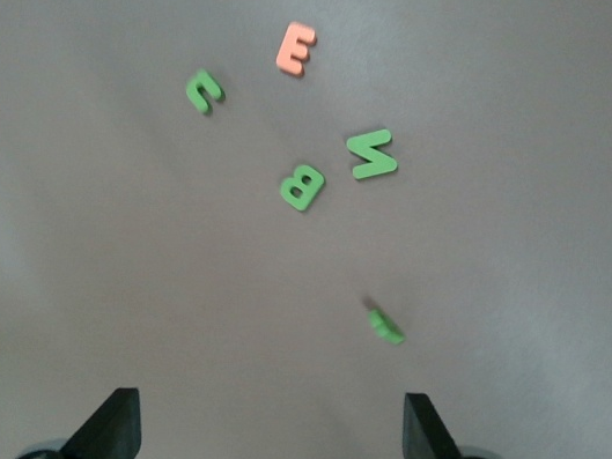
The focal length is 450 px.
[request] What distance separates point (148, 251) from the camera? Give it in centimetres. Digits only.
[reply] 38
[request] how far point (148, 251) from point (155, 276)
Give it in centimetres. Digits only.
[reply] 2
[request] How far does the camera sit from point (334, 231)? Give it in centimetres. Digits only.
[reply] 35
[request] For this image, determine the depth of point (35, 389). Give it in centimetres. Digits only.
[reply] 42
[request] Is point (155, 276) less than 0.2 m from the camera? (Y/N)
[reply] N
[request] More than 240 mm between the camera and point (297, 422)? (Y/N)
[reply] Y
